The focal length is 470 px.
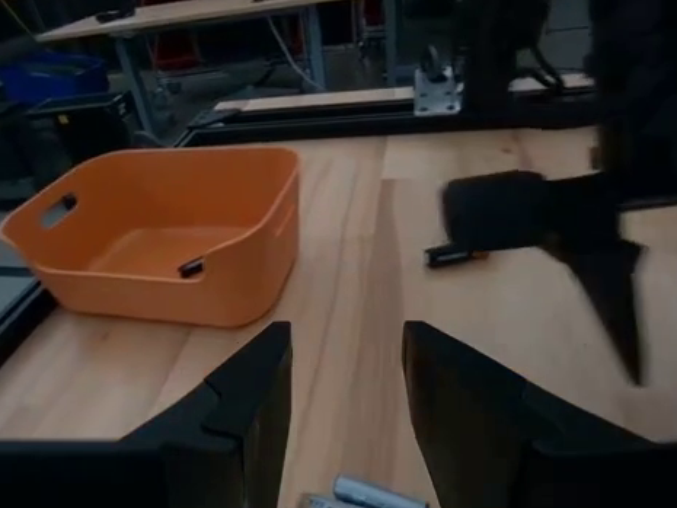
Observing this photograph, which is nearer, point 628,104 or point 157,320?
point 628,104

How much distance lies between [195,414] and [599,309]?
19.7 cm

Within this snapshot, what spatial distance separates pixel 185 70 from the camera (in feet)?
11.154

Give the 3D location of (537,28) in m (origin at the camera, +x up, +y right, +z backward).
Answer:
(0.227, 0.199, -0.493)

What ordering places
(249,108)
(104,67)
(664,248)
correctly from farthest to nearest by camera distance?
1. (104,67)
2. (249,108)
3. (664,248)

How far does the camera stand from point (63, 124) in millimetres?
2121

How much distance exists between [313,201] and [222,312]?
190 mm

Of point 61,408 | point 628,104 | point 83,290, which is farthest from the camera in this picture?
point 83,290

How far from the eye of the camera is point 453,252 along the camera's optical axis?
13.99 inches

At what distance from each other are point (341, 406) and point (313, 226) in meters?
0.197

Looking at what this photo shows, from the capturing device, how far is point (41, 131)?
7.292ft

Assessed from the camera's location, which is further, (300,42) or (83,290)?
(300,42)

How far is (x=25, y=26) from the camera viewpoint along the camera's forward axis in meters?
3.236

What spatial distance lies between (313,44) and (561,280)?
2759mm

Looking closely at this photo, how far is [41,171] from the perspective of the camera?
2388mm

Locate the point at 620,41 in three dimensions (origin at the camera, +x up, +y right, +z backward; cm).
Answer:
(7.8, 10.3, -18.2)

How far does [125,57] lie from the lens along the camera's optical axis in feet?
9.618

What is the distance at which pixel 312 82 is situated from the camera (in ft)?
9.546

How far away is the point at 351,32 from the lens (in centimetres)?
357.3

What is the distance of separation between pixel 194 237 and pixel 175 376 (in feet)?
0.537

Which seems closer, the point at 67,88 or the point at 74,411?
the point at 74,411

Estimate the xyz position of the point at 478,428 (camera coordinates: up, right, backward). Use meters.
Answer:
(-0.026, 0.021, -0.071)

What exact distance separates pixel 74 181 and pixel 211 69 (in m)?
3.266
